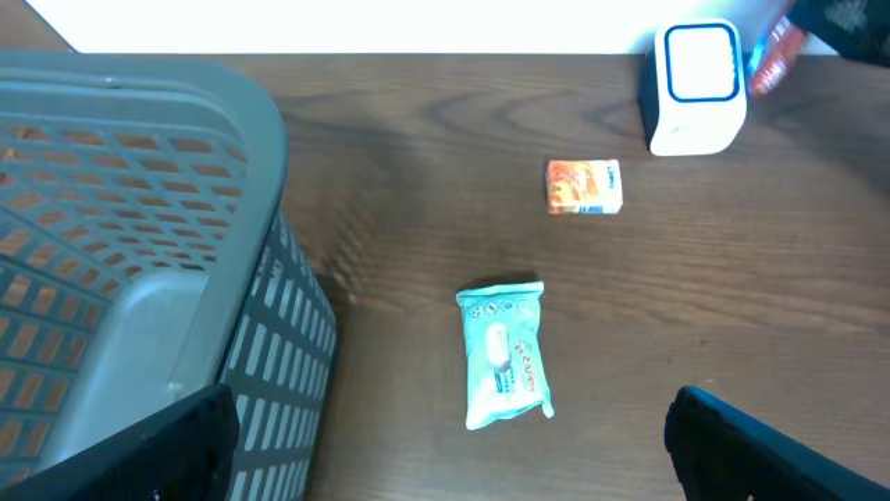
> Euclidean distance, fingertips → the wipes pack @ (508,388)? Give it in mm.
My estimate: 313 mm.
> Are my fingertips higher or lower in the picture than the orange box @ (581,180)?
The fingertips are lower in the picture.
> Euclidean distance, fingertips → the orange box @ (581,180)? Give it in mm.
My estimate: 421 mm.
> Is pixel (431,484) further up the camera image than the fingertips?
No.
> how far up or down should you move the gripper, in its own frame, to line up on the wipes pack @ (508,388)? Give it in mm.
Go 207 mm down.
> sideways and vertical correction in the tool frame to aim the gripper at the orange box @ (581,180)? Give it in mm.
The gripper should go 141 mm right and 69 mm down.
